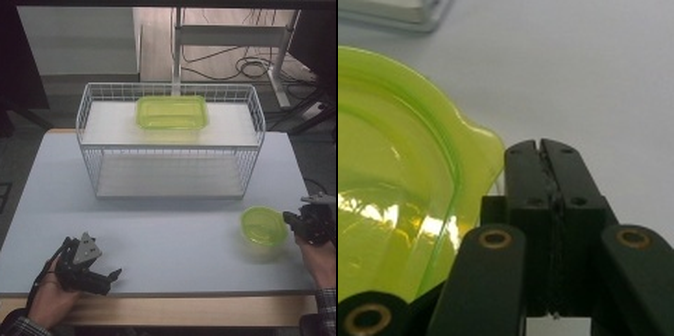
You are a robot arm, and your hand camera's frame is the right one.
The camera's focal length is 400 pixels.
- Determine whether the spot at <597, 71> or the spot at <540, 238> is closer to the camera.
- the spot at <540, 238>
- Determine whether the spot at <525, 152> or the spot at <544, 307> is closer to the camera.
- the spot at <544, 307>
- Determine whether the spot at <467, 60> or the spot at <617, 281> is closer to the camera.
- the spot at <617, 281>
- camera to the spot at <567, 248> distance pls
A rough figure will do.
- Around 8 cm.
- Straight-line distance, the spot at <544, 307> to the spot at <525, 152>? A rough figure will do.
- Roughly 4 cm in a straight line.
- Using depth, how far is the spot at <567, 248> from the spot at <467, 60>? A rough figure will do.
- 14 cm
